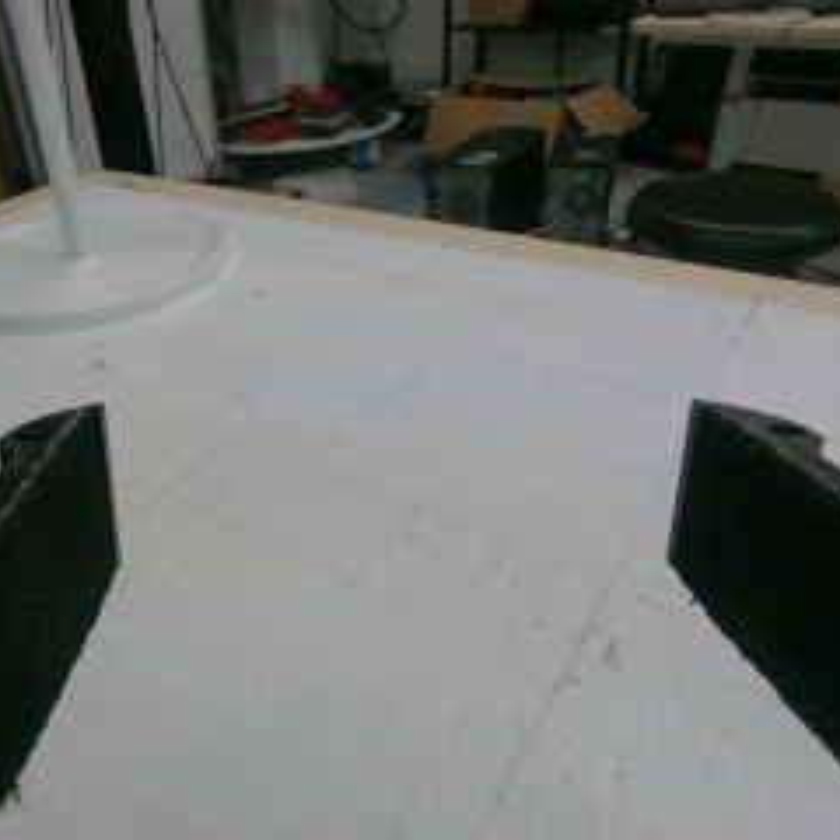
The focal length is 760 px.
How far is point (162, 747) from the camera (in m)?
0.228
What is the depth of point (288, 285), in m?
0.510
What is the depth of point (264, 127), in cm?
298.9
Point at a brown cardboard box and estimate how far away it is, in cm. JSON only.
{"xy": [596, 113], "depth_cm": 256.7}
